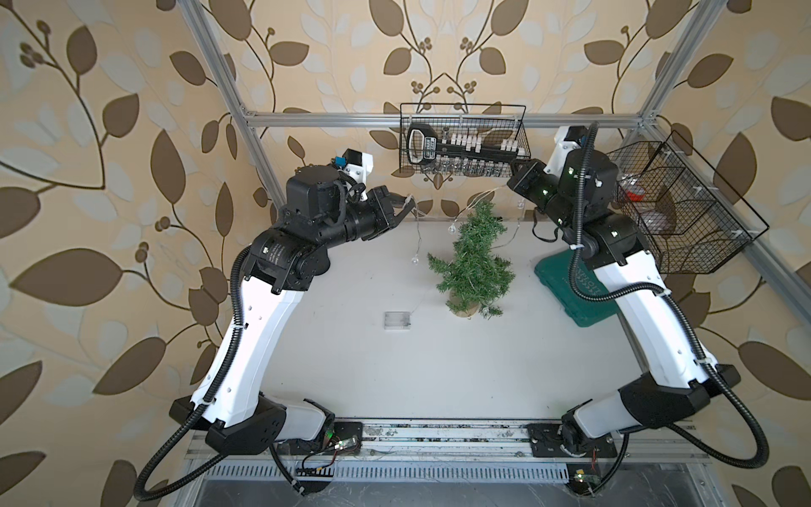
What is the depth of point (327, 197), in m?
0.41
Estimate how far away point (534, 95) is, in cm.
89.4
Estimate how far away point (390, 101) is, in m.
0.92
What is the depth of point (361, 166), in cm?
51.5
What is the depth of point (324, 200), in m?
0.41
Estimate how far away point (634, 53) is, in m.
0.81
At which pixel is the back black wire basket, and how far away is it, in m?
(436, 140), 0.843 m
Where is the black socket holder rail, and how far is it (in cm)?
(424, 145), 86.1 cm
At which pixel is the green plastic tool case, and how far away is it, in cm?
(551, 277), 101.4 cm
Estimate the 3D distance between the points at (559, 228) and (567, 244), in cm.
4.4
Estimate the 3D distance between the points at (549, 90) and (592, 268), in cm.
65.1
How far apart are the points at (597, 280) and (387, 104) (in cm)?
74.8
